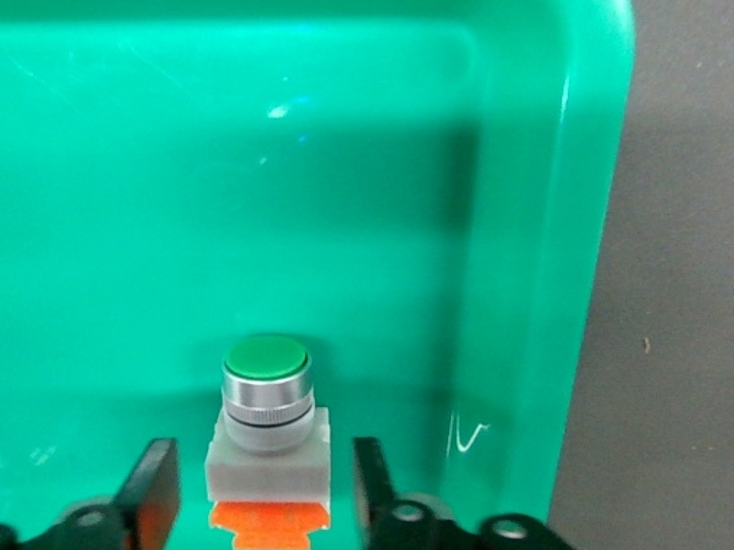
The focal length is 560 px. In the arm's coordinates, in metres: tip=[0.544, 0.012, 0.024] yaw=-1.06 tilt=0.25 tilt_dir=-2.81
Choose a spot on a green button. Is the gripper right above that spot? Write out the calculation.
Green button: pixel (266, 441)
Spot straight below the gripper: (265, 491)
Error right in the picture: about 0.000 m
Error up in the picture: about 0.017 m
Picture right, in the arm's axes = (cos(yaw), sin(yaw)) = (cos(-1.06), sin(-1.06)) = (0.489, -0.872)
Picture up, in the arm's axes = (-sin(yaw), cos(yaw)) = (0.872, 0.489)
Move = error right * picture right + error up * picture up = 0.000 * (0.489, -0.872) + 0.017 * (0.872, 0.489) = (0.015, 0.008) m
Goal = tip + move = (0.544, 0.012) + (0.015, 0.008) = (0.559, 0.020) m
Length of the move = sqrt(0.015^2 + 0.008^2) = 0.017 m
Lined up (within 0.02 m)? 0.017 < 0.02, so yes
